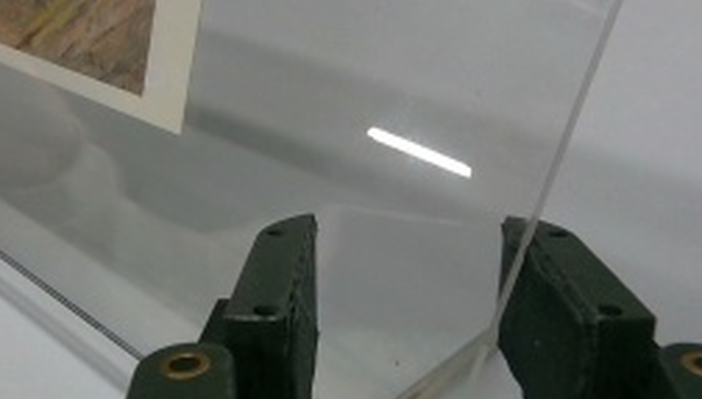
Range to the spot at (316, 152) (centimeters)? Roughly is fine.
22
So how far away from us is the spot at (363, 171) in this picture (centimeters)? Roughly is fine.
21
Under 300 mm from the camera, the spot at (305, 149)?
yes
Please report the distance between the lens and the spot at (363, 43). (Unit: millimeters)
243
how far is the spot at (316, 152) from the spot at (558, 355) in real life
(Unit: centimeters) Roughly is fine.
15
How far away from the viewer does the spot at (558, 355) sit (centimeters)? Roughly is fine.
8
